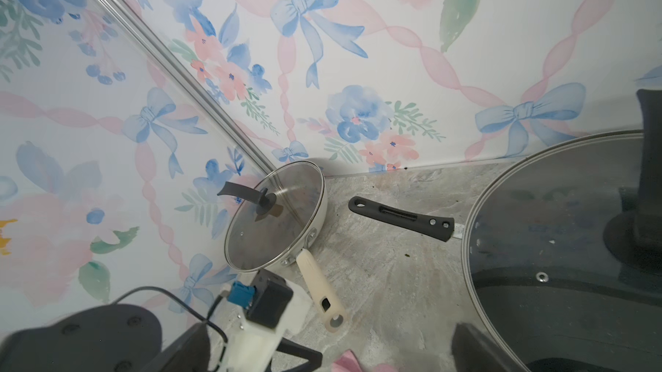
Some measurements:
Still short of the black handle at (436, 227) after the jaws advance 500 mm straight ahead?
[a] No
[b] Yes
[a] No
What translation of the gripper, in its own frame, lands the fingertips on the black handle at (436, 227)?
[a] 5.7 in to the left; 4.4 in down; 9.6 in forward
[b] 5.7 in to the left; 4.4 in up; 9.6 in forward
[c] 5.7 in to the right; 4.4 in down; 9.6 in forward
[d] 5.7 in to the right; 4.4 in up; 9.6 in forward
[c] 5.7 in to the right; 4.4 in down; 9.6 in forward
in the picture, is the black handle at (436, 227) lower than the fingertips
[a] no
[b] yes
[a] no
